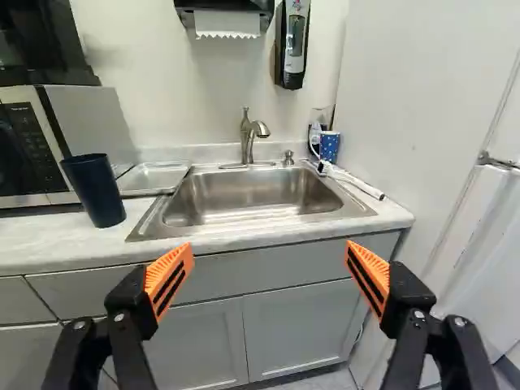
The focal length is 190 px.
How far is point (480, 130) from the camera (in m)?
0.328
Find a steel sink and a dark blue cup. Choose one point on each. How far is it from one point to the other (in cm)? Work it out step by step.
Steel sink: pixel (253, 199), depth ≈ 83.1 cm
Dark blue cup: pixel (96, 191), depth ≈ 40.1 cm
Difference in the image plane ≈ 30.2 cm
Depth difference = 83.1 - 40.1 = 43.0 cm
Straight-line distance = √(difference in the image plane² + depth difference²) = √(30.2² + 43.0²) = 52.5 cm
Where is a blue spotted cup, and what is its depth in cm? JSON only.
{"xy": [329, 145], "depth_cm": 77.7}
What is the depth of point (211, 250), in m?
0.416
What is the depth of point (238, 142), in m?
0.877
